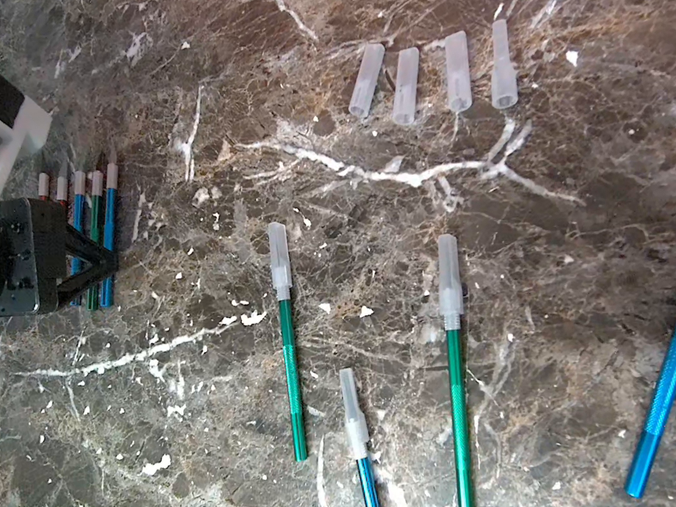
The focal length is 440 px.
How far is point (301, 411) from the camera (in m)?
0.27
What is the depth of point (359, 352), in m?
0.26
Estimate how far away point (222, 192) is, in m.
0.32
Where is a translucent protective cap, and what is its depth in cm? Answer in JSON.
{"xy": [280, 263], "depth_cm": 28.2}
